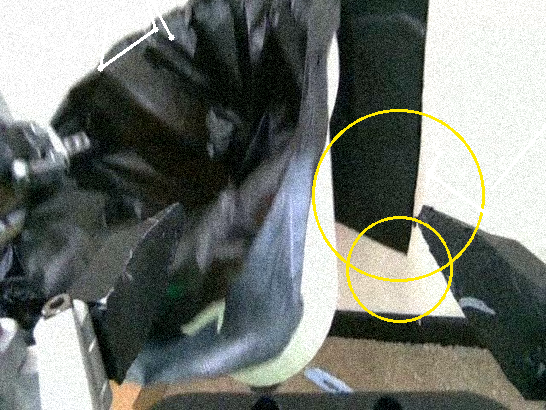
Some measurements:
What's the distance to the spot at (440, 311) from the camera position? approximately 48.8 cm
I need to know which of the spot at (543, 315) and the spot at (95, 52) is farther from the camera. the spot at (95, 52)
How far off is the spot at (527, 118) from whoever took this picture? approximately 35.0 cm
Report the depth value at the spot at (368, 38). approximately 32.3 cm
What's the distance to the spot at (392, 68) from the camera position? approximately 31.7 cm
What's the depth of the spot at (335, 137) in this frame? approximately 38.4 cm
